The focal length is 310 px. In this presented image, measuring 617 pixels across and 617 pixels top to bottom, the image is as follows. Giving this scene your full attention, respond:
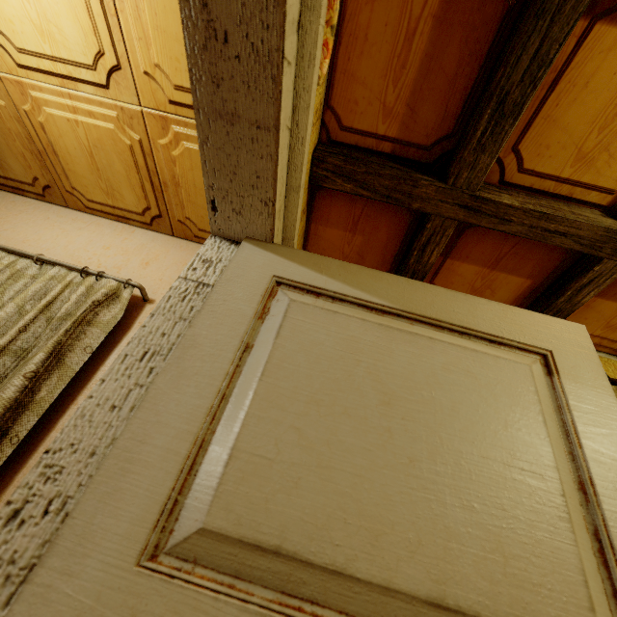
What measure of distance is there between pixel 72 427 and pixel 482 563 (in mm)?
817

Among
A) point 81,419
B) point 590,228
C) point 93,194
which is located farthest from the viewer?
point 93,194

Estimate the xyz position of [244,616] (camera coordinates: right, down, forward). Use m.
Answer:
(-0.10, 0.47, 0.47)

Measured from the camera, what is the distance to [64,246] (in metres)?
2.05

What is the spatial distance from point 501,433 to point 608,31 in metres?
1.38

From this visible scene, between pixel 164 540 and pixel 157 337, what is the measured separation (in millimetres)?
431

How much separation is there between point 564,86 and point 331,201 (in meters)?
1.04

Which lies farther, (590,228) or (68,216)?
(68,216)

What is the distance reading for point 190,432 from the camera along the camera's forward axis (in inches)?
24.4

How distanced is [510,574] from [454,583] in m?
0.11

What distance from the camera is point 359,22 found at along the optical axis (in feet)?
3.84

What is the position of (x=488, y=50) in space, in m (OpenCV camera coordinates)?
(0.67, -0.95, 1.14)

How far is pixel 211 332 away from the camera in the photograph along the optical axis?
77cm

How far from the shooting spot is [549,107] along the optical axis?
122cm

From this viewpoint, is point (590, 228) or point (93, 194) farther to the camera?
point (93, 194)

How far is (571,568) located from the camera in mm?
558

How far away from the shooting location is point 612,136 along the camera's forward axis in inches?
48.7

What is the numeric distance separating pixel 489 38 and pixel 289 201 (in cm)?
95

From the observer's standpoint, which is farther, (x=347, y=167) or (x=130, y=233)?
(x=130, y=233)

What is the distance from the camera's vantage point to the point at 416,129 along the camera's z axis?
1383 mm

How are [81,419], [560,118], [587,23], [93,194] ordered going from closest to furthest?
[81,419] < [587,23] < [560,118] < [93,194]

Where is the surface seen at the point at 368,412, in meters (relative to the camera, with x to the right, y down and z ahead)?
(0.14, 0.23, 0.69)

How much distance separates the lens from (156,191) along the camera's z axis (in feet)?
6.52
